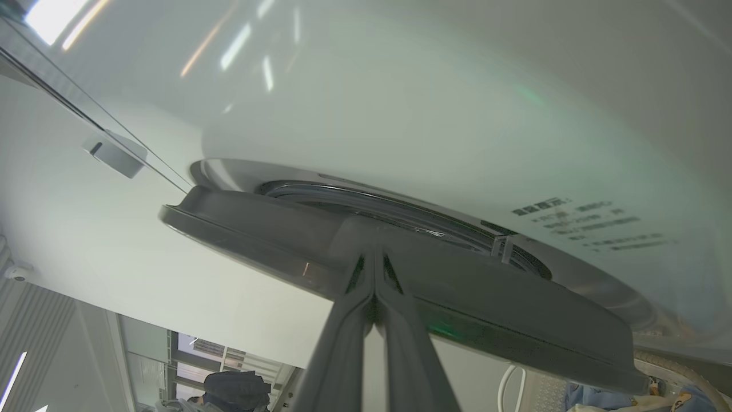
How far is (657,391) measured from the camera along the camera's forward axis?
0.35 metres

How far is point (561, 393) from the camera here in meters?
0.45
